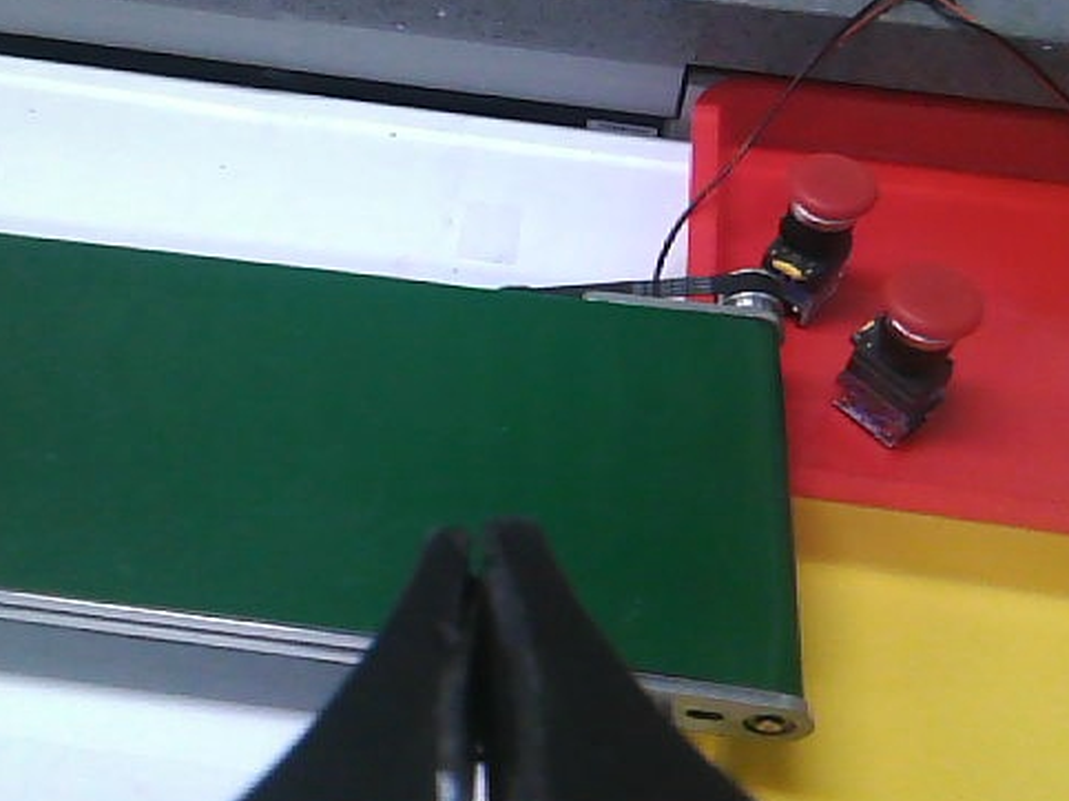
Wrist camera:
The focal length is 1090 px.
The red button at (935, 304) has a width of 3.4 cm.
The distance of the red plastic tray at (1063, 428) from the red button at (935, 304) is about 11.1 cm.
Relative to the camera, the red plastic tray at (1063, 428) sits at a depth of 47.9 cm.
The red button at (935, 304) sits 42.2 cm from the camera.
